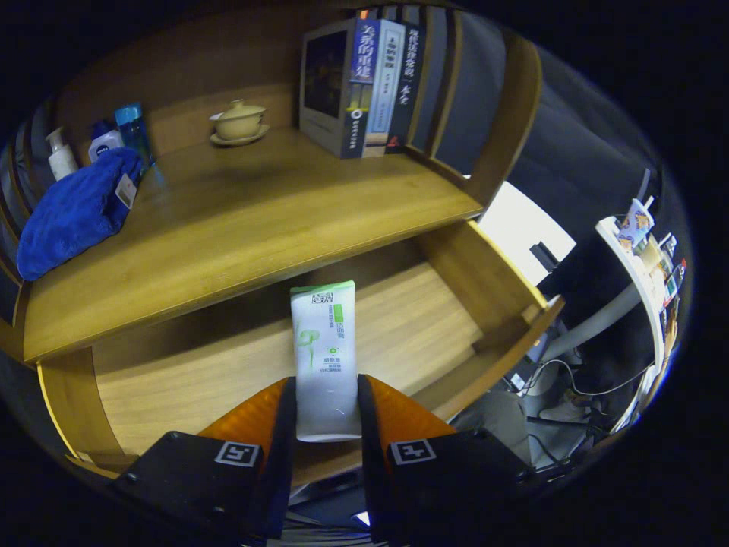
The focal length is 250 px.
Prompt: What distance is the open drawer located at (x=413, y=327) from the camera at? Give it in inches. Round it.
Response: Approximately 11 inches.

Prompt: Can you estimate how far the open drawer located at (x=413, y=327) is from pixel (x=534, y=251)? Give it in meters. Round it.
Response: Approximately 0.36 meters.

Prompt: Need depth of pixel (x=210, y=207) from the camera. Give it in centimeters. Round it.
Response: Approximately 19 centimeters.

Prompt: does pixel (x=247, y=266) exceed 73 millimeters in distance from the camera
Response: Yep.

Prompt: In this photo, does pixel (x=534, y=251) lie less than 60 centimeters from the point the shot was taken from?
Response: Yep.

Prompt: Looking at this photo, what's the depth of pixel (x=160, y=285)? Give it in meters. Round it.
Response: Approximately 0.13 meters.

